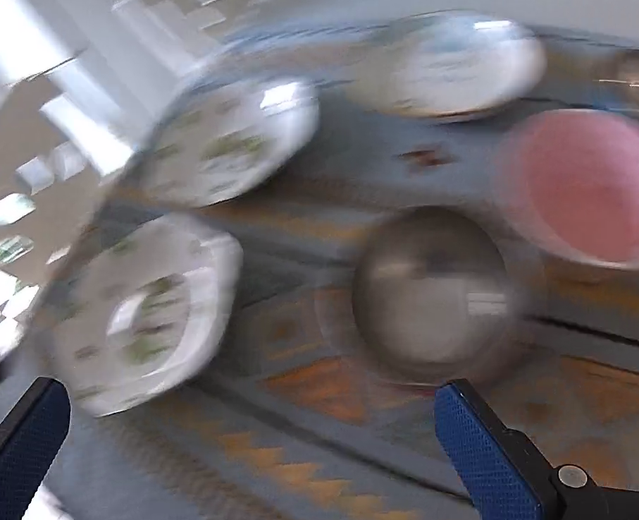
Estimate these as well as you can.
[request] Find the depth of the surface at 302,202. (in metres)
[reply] 0.400m
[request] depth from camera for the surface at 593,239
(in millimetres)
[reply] 283mm
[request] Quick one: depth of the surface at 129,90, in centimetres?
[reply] 111.2cm
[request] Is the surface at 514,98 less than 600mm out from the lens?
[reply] yep
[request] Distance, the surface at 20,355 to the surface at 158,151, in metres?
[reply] 0.318m
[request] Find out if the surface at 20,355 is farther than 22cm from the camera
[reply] yep
